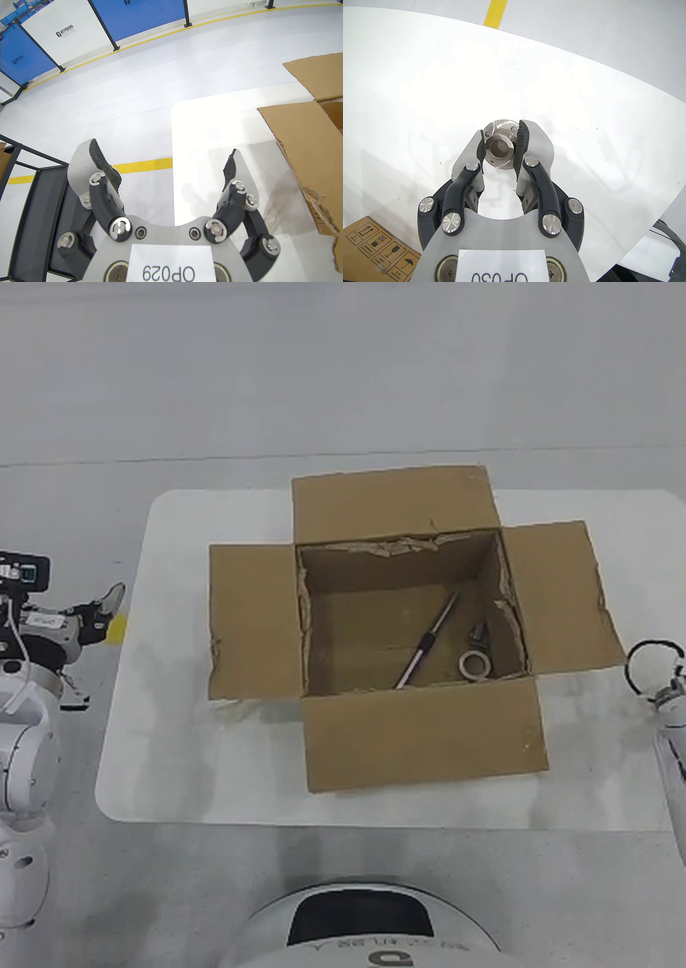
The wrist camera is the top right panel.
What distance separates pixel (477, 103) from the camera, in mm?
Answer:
144 millimeters or so.
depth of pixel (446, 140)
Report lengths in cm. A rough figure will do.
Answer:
That's 16 centimeters.
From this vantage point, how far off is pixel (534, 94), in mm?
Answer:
Its depth is about 127 millimeters.
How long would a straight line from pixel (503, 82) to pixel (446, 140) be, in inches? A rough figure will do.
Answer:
Just about 4 inches.
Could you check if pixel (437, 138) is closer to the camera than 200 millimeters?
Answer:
yes
